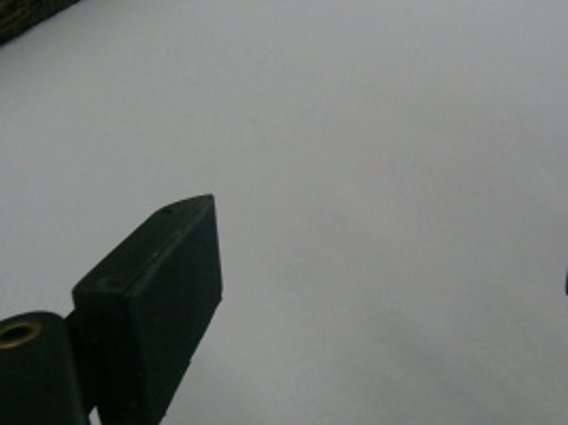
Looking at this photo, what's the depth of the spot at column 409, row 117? 0.212 meters.
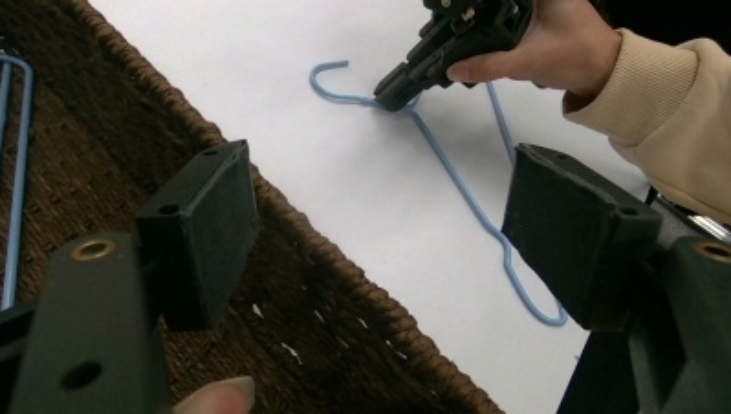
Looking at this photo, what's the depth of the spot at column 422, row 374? 0.124 meters.
